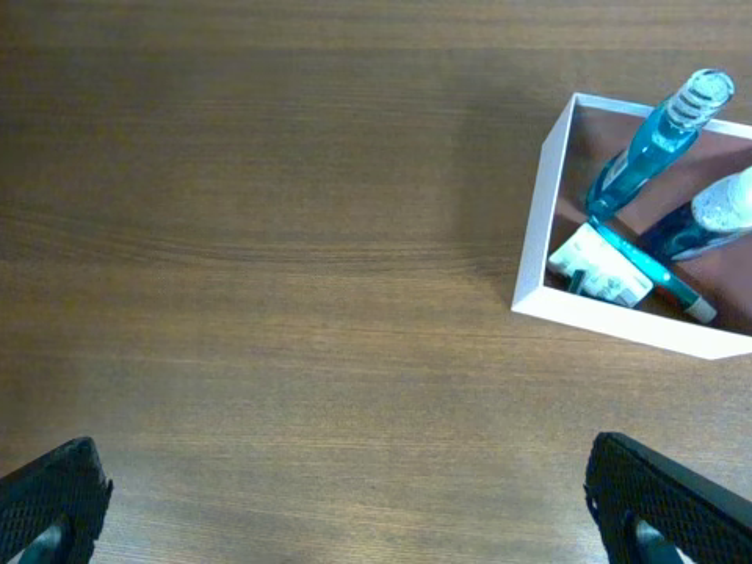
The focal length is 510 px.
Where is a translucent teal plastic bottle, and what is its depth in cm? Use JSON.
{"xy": [666, 135], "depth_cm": 39.7}
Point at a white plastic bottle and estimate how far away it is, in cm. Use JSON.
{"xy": [749, 198], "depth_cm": 39.0}
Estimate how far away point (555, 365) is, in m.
0.488
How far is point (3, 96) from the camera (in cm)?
60.7
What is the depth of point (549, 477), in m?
0.462
